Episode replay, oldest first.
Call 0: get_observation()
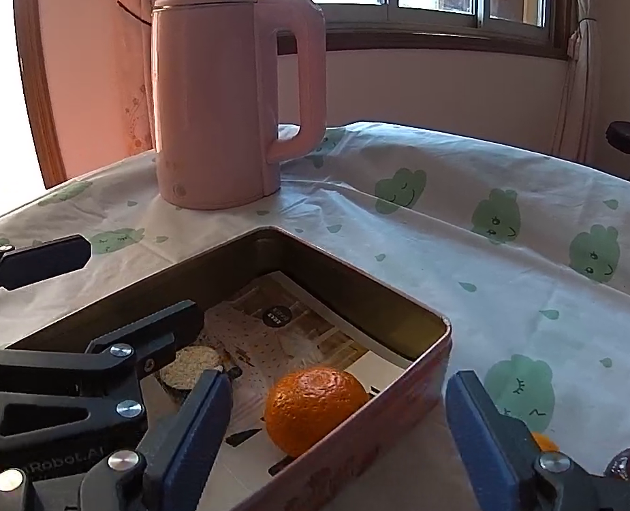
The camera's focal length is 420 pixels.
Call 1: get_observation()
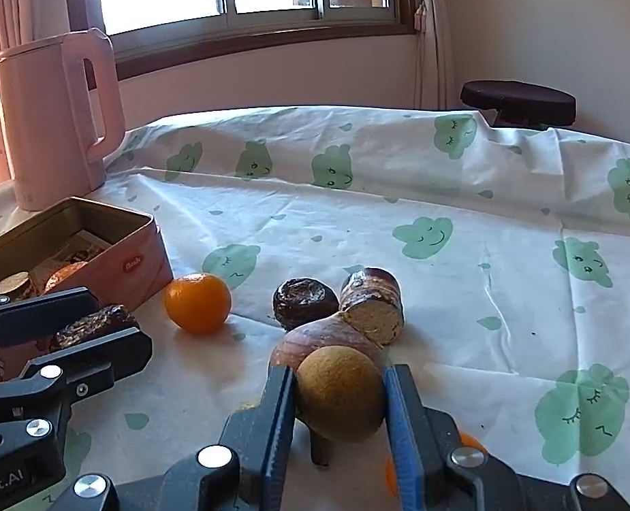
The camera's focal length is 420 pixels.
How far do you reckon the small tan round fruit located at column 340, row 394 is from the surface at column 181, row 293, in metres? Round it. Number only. 0.15
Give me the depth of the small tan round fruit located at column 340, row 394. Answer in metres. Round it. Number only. 0.11
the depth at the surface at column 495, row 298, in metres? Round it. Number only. 0.24
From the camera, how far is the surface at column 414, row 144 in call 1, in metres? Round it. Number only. 0.38
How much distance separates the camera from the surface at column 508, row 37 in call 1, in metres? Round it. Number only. 2.00
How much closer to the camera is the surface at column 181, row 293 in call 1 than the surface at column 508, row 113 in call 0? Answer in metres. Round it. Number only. 1.49
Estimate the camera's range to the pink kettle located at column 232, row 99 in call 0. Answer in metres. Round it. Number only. 0.37
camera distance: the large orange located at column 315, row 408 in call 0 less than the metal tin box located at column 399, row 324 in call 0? yes
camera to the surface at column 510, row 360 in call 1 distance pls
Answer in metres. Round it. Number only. 0.19
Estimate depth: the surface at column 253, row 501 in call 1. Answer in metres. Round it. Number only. 0.07
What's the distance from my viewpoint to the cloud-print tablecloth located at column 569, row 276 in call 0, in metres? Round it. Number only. 0.29
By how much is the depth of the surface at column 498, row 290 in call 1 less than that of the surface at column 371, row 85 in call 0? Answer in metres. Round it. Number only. 1.06
